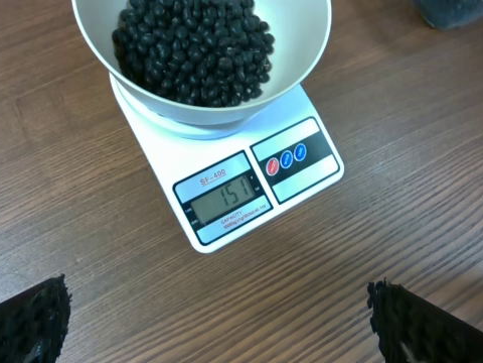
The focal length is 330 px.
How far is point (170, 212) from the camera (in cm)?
27.7
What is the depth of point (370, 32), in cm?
35.0
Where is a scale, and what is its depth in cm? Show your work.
Pixel: (239, 169)
Edges: (152, 168), (303, 90)
Apparent span = sqrt((303 - 152)**2 + (168 - 90)**2) = 170 px
Physical span ~ 15.0 cm
Depth = focal length * physical span / apparent span = 330 * 15.0 / 170 = 29.1 cm
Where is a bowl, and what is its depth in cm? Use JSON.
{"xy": [300, 19], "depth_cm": 24.9}
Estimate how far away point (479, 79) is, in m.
0.360
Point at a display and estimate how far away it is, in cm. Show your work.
Pixel: (230, 196)
Edges: (196, 213), (250, 185)
Apparent span = sqrt((250 - 196)**2 + (213 - 185)**2) = 61 px
Physical span ~ 5.0 cm
Depth = focal length * physical span / apparent span = 330 * 5.0 / 61 = 27.0 cm
